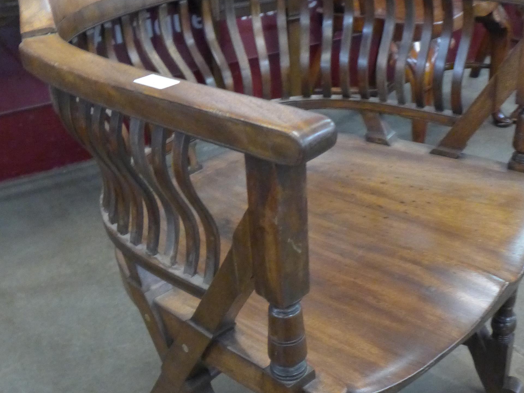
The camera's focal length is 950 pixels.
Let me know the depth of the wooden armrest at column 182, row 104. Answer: Maybe 105.4 cm.
